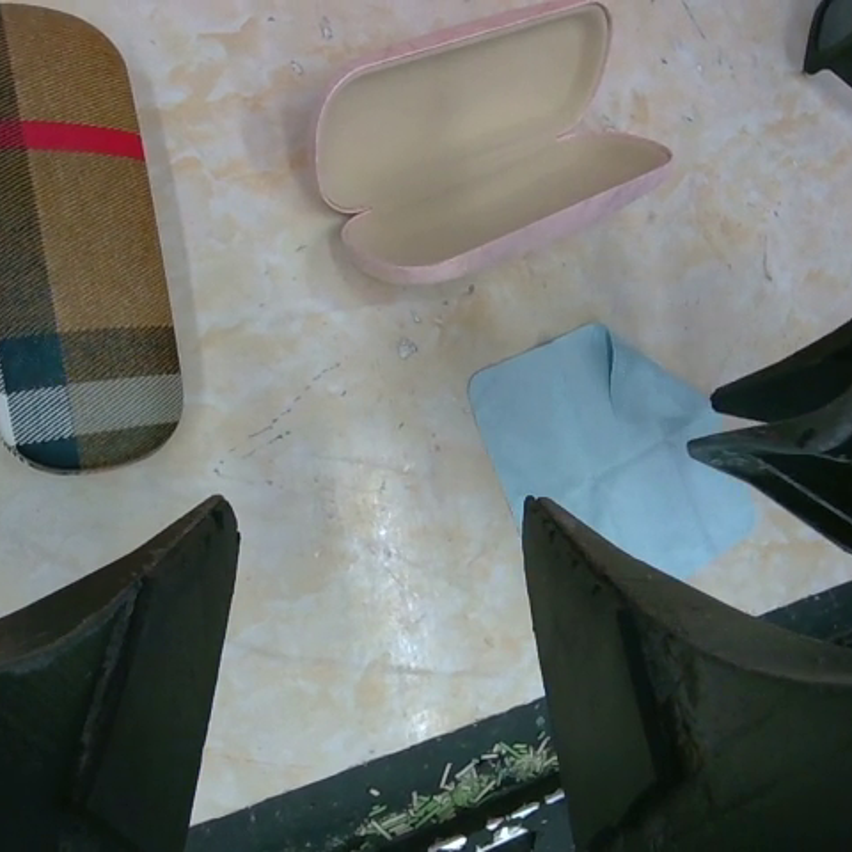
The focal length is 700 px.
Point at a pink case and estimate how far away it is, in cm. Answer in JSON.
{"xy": [451, 151], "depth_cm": 31.3}
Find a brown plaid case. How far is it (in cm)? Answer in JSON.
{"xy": [66, 270], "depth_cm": 21.9}
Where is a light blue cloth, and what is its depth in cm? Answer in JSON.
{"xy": [586, 425], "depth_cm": 33.4}
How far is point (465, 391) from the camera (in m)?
0.31
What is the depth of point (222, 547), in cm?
13.7
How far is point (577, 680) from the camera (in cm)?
10.7
